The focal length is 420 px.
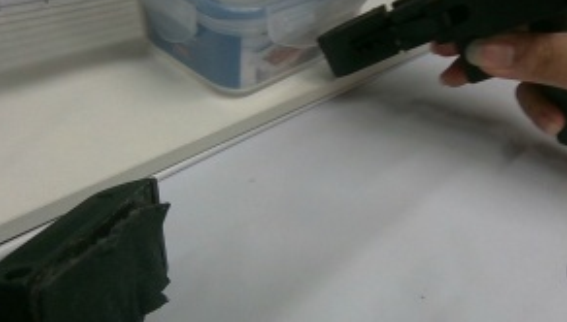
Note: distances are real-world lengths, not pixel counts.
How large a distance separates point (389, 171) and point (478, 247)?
0.195 ft

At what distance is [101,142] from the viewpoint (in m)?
0.20

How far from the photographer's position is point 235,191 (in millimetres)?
202

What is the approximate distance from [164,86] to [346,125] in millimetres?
102

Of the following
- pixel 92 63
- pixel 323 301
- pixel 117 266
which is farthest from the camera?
pixel 92 63

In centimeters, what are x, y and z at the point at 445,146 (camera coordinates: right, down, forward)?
(9.6, -0.9, 24.1)

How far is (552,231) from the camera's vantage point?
19.9 centimetres

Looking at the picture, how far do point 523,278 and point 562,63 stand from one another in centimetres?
9.9

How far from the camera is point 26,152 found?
18.8 cm

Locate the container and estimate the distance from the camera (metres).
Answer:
(247, 2), 0.203 metres

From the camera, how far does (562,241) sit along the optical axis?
195 mm

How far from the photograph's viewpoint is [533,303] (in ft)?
0.55

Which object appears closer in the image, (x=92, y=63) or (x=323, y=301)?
(x=323, y=301)

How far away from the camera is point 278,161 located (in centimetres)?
21.9

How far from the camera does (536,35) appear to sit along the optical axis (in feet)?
0.60

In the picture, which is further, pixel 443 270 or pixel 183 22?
pixel 183 22

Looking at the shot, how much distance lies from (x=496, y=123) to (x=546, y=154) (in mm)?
37

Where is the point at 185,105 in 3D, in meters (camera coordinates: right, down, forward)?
(-0.049, -0.028, 0.223)
